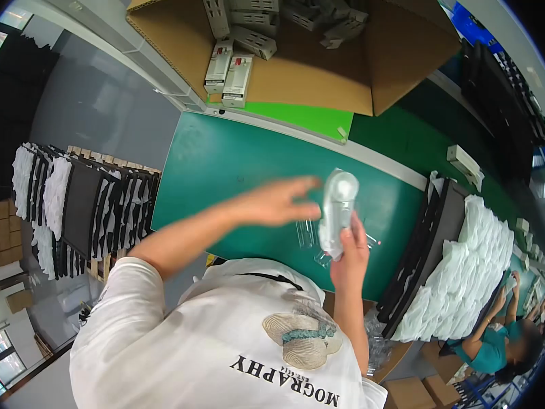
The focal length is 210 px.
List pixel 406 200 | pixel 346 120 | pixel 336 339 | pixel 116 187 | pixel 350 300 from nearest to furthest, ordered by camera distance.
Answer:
1. pixel 336 339
2. pixel 350 300
3. pixel 346 120
4. pixel 406 200
5. pixel 116 187

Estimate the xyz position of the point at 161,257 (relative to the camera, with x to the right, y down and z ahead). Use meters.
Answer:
(-0.155, 0.074, 0.257)

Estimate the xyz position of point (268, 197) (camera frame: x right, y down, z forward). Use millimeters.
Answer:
(-6, -9, 291)

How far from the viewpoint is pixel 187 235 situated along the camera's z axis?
0.271 metres

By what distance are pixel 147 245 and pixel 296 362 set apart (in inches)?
9.87

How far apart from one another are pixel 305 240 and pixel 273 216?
23.7 centimetres

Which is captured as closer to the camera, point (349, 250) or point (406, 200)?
point (349, 250)

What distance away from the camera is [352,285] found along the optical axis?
0.995ft

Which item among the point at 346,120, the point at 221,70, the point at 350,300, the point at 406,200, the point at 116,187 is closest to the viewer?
the point at 350,300

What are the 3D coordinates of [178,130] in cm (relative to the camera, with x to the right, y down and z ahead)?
(-24.9, -20.0, 49.9)

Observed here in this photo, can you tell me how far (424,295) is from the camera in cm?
36.1

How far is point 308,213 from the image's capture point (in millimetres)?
279

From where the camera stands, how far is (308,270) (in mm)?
507

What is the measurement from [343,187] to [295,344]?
214 mm

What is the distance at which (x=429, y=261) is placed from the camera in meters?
0.381

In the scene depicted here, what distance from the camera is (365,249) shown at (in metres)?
0.309

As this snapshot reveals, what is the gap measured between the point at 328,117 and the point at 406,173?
0.269 meters

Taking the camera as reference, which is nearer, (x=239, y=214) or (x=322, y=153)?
(x=239, y=214)

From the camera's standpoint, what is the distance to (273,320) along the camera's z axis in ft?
0.689

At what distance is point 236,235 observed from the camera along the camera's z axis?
535mm

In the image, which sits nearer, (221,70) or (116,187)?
(221,70)

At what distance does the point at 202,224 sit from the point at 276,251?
0.917 feet

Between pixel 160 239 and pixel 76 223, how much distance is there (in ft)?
2.765
